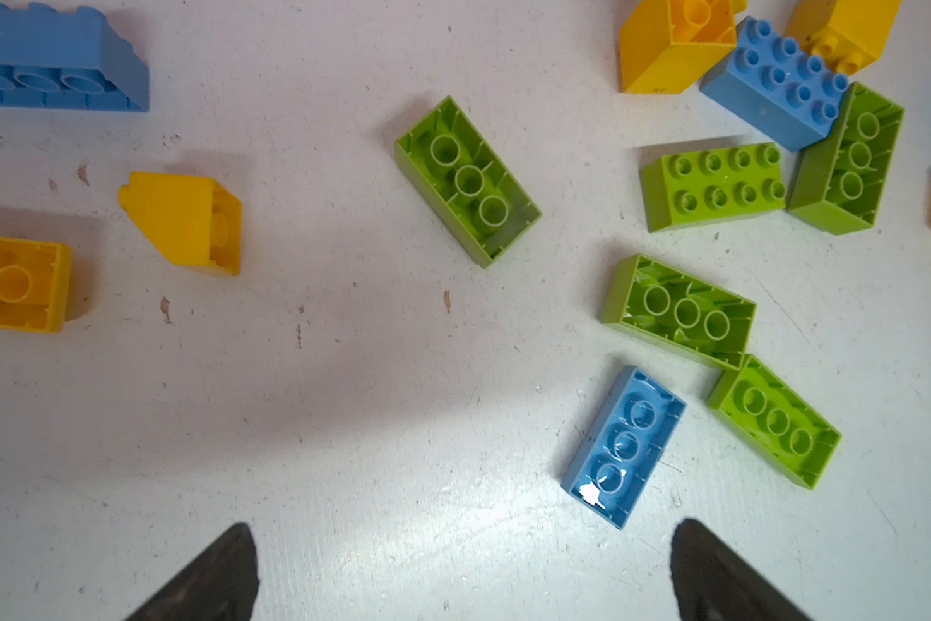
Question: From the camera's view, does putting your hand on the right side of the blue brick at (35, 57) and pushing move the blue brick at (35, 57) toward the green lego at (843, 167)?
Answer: No

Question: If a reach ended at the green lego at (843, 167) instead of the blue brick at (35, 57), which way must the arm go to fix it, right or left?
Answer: Left

